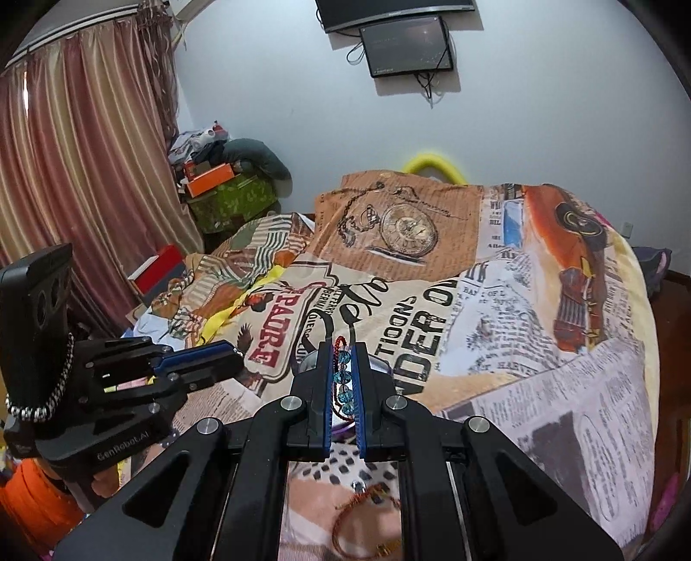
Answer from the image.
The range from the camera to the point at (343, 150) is 1.37 metres.
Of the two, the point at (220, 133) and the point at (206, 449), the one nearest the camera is the point at (206, 449).
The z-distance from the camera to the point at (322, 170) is 1.51 metres.
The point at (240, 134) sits 1.56 metres from the camera.
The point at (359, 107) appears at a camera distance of 1.16 metres.
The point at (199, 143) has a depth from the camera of 1.34 metres.
